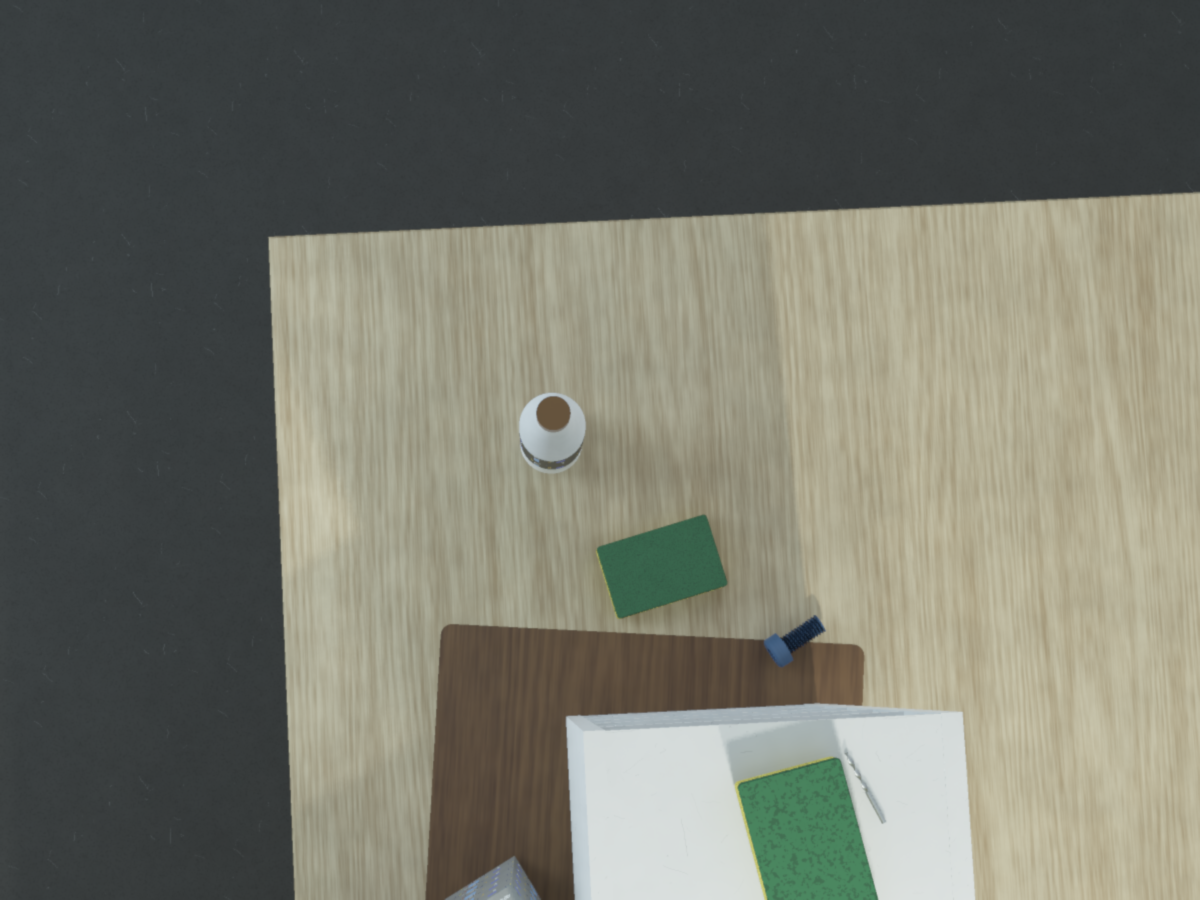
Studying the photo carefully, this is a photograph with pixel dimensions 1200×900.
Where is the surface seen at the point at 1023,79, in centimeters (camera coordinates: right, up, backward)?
(60.7, 53.1, -313.8)

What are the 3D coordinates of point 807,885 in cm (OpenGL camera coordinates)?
(12.8, -26.8, -134.7)

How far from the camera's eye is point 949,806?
138.3 centimetres

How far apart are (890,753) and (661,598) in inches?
27.72

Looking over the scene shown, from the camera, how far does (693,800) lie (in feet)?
4.523

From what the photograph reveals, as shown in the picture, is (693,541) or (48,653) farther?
(48,653)

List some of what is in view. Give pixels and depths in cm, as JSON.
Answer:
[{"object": "bolt", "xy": [793, 640], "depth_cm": 207.9}, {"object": "bottle", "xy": [551, 432], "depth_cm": 190.7}]

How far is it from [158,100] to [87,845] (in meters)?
1.042

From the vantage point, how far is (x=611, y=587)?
6.812 feet

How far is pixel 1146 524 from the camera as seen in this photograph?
6.975 ft

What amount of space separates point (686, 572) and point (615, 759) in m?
0.708

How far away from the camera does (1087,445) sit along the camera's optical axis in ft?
6.997

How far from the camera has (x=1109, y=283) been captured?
7.056 feet

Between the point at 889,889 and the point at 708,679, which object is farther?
the point at 708,679

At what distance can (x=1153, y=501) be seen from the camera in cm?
212.9

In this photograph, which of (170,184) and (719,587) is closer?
(719,587)

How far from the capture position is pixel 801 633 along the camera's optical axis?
2081 millimetres

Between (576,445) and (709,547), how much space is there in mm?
192
